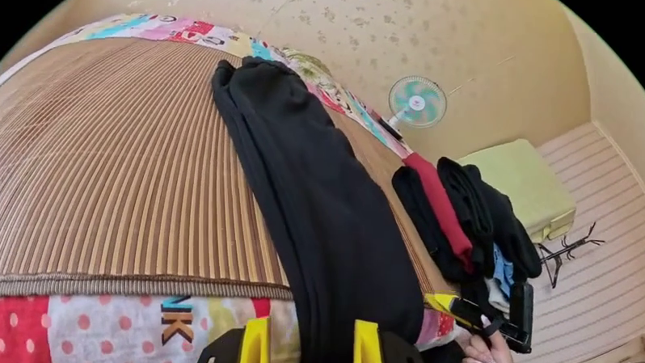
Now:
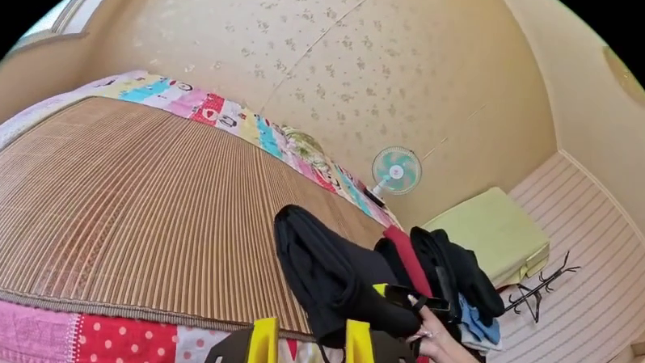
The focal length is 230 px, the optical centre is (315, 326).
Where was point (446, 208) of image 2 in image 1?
[471, 151]
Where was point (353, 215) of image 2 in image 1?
[367, 141]
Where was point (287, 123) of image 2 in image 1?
[288, 45]
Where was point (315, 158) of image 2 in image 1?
[322, 80]
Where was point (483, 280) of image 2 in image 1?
[522, 234]
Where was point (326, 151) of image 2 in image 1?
[335, 75]
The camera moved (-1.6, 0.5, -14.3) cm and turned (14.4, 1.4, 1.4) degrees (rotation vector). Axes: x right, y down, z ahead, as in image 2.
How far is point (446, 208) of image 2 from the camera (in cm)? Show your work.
Same point in image 1: (471, 151)
Lens distortion: too large to triangulate
Estimated depth ≈ 215.6 cm
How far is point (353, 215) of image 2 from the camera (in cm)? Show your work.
Same point in image 1: (367, 141)
Lens distortion: too large to triangulate
Estimated depth ≈ 96.7 cm
